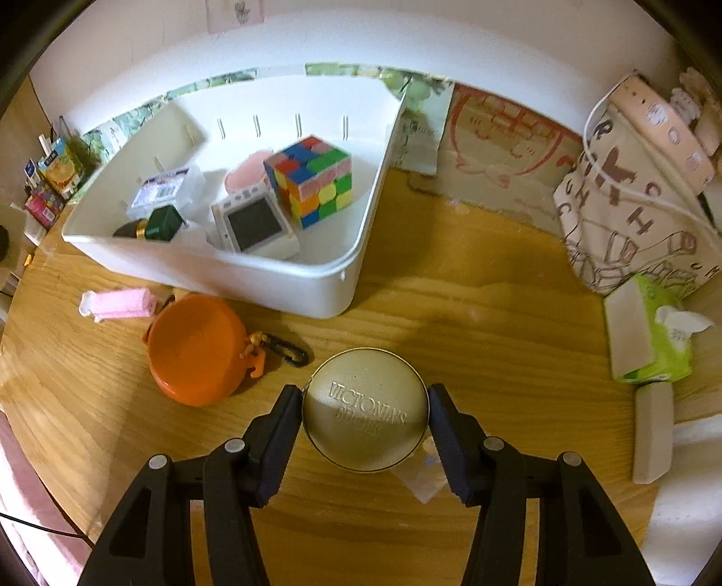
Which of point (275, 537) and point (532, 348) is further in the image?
point (532, 348)

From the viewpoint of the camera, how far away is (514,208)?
25.2 cm

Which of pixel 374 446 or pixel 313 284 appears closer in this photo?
pixel 374 446

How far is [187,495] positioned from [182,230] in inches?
9.06

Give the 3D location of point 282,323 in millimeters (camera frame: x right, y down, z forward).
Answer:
(-62, 3, 200)

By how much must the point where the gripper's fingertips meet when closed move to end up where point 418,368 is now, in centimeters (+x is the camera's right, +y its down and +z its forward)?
(3.6, -0.2, 6.3)

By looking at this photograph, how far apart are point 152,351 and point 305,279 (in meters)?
0.12

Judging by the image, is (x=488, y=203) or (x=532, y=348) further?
(x=488, y=203)

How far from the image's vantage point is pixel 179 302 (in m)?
0.15

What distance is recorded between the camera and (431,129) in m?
0.25

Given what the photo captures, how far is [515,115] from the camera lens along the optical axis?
20.1 cm

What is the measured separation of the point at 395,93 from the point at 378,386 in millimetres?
281

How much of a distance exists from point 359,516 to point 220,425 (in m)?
0.12

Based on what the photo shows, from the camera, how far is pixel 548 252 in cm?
23.6

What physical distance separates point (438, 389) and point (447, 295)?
125 mm

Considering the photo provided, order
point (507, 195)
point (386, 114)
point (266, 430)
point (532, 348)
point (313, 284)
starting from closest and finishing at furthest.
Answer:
point (266, 430) < point (313, 284) < point (532, 348) < point (386, 114) < point (507, 195)

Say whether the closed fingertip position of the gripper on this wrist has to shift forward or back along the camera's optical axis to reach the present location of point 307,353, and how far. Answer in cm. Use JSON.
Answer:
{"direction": "forward", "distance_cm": 6.1}

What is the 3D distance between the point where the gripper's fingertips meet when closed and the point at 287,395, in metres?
0.04

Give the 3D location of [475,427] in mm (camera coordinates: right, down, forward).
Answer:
(37, 36, 82)

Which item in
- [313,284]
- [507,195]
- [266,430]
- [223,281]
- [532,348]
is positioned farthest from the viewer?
[507,195]

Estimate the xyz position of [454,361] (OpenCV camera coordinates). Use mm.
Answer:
(65, 31, 195)

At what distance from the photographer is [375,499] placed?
158mm

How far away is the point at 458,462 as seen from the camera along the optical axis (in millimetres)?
71

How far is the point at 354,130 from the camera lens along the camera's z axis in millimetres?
264

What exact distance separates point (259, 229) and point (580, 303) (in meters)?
0.30

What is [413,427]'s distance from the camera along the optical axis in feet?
0.32

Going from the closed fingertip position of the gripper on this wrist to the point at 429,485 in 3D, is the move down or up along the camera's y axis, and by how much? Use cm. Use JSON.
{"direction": "down", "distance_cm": 7.8}
